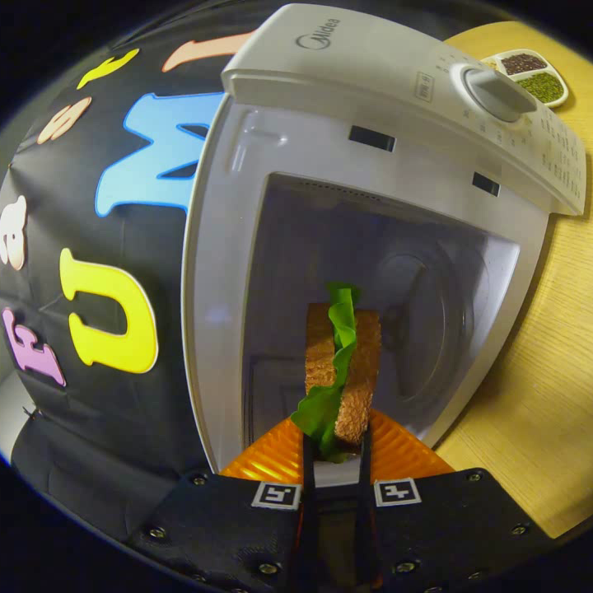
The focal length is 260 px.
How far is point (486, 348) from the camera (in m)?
0.191
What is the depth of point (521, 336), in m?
0.193
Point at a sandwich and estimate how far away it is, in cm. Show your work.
Pixel: (343, 330)
Edges: (305, 367), (376, 378)
Apparent size = sqrt((376 - 305)**2 + (378 - 367)**2) = 72 px
Actual size ~ 3.5 cm
Distance from the camera = focal length * actual size / apparent size = 260 * 3.5 / 72 = 12.6 cm
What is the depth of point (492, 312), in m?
0.183
